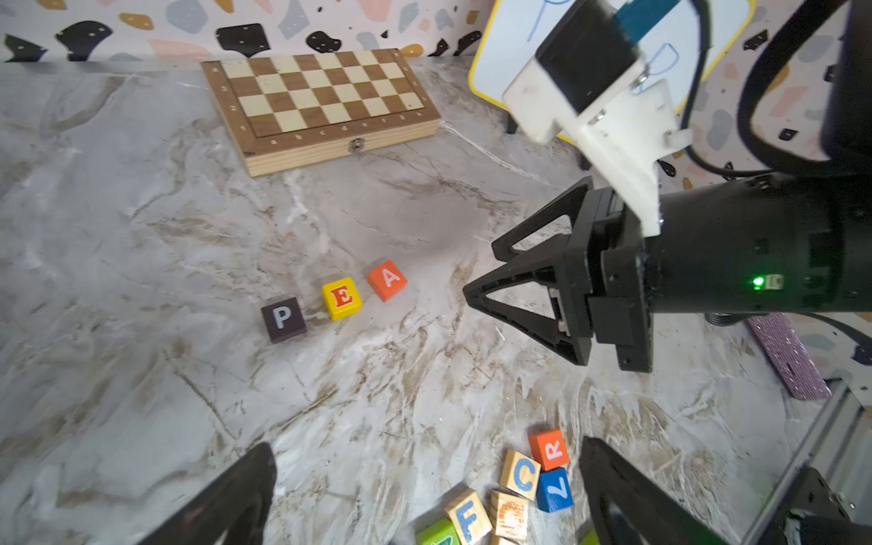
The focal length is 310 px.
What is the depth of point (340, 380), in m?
0.275
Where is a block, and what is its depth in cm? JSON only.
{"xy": [387, 280], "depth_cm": 30.8}
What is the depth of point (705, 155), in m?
0.574
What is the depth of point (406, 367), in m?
0.298
